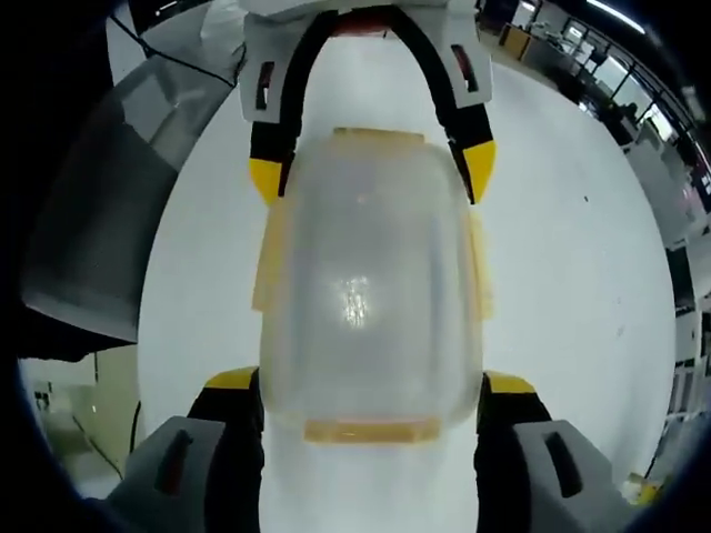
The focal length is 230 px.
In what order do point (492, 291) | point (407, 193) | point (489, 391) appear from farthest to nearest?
point (492, 291), point (407, 193), point (489, 391)

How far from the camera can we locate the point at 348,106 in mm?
254

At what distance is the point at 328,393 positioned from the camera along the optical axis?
0.104 meters

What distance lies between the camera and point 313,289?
0.398 feet

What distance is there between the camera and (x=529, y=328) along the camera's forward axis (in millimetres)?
177

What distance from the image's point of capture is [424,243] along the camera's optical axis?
12.8 cm

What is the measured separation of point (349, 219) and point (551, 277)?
0.722ft

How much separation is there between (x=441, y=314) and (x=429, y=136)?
224 millimetres

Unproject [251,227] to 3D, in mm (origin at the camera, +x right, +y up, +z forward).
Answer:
(-103, 40, 196)

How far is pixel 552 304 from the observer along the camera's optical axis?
0.602 feet

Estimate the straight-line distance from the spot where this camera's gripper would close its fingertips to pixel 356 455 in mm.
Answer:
94

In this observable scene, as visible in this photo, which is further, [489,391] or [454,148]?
[454,148]

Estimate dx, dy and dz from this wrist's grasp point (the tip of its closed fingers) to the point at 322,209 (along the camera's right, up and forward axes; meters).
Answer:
(-0.035, 0.091, 0.006)

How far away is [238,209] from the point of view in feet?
0.661

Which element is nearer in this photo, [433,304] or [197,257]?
[433,304]

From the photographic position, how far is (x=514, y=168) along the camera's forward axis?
23.6 centimetres

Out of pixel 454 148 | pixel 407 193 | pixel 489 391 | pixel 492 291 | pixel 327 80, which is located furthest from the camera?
pixel 327 80

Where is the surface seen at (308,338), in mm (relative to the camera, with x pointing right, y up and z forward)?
(-28, -34, 114)

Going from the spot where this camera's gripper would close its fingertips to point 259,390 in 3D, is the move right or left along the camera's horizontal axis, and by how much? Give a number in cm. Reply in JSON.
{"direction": "left", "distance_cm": 5.7}

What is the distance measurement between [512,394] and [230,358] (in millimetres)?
194

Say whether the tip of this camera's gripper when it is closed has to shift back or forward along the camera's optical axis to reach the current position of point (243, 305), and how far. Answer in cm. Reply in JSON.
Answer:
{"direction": "forward", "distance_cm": 4.8}

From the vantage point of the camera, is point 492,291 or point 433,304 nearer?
point 433,304

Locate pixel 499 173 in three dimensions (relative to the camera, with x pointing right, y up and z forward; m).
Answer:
(0.161, 0.115, 0.229)

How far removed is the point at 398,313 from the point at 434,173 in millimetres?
95

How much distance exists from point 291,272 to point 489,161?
0.126 m

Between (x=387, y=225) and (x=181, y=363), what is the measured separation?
0.700 ft

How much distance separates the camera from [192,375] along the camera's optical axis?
6.06 inches
